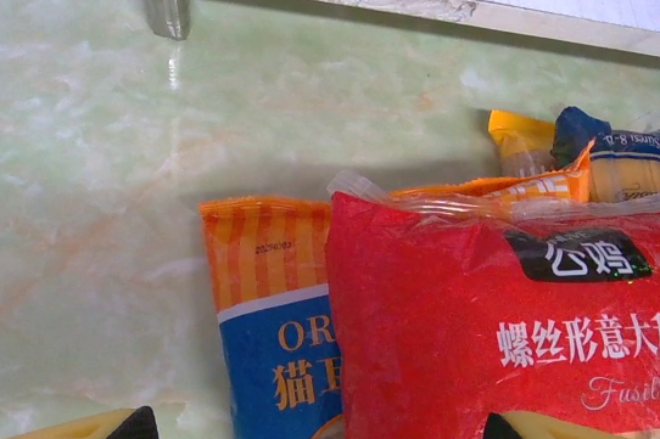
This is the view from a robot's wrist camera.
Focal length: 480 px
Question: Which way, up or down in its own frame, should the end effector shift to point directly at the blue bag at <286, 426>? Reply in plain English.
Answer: To aim directly at the blue bag at <286, 426>, the end effector must shift, in its own frame, down.

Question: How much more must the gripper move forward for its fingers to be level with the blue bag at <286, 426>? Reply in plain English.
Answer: Measured along the approach axis, the fingertips are short of the blue bag at <286, 426> by 47 millimetres.

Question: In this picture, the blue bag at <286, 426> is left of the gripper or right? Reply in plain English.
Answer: To reach the blue bag at <286, 426>, the hand has to go left.

